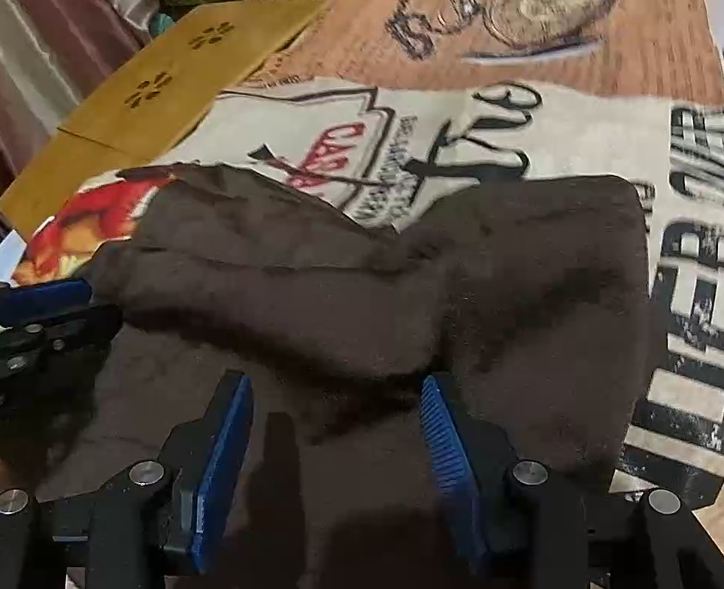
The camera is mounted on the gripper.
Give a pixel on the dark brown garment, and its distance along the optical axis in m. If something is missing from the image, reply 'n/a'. (348, 286), 0.134 meters
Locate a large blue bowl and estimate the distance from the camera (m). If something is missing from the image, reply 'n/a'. n/a
